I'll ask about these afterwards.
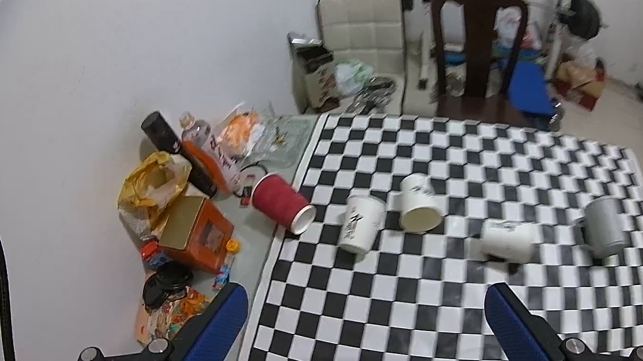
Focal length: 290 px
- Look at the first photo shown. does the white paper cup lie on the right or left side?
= right
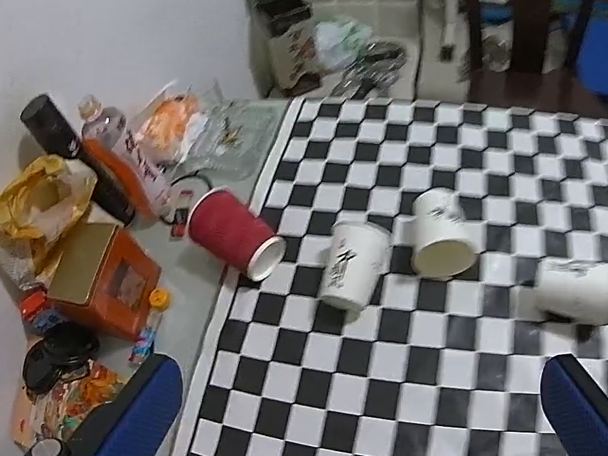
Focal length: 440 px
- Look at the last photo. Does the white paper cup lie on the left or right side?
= right
